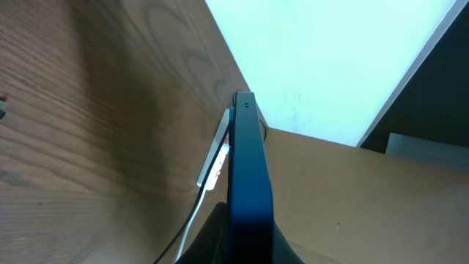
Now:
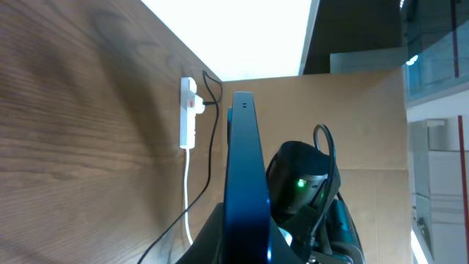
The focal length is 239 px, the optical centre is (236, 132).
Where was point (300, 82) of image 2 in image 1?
[356, 155]
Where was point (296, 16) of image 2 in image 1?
[382, 77]
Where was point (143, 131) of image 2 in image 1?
[159, 153]
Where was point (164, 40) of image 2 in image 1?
[221, 63]
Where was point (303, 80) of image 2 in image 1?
[360, 153]
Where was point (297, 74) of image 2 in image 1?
[355, 145]
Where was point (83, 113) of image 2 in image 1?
[85, 107]
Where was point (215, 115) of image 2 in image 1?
hidden
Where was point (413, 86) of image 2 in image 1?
out of view
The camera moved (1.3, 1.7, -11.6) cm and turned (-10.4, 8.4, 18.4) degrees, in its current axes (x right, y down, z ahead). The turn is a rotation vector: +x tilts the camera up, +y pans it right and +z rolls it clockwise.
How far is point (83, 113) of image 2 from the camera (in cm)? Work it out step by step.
Same point in image 1: (85, 107)
Lens distortion: small
Without the rotation = (85, 107) rotated by (10.4, -8.4, -18.4) degrees = (20, 120)
Shift in x = 20 - 83 = -63 px
Pixels from centre = 20 - 236 = -216 px
Depth = (focal length * move right - pixels from centre * move ahead) / shift = (239 * 1.3 - (-216) * (-11.6)) / (-63) = (310.7 - 2505.6) / (-63) = -2194.9 / (-63) = 34.8 cm
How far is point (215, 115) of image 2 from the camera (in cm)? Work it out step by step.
Same point in image 1: hidden, so can't triangulate
Depth ≈ 102.5 cm
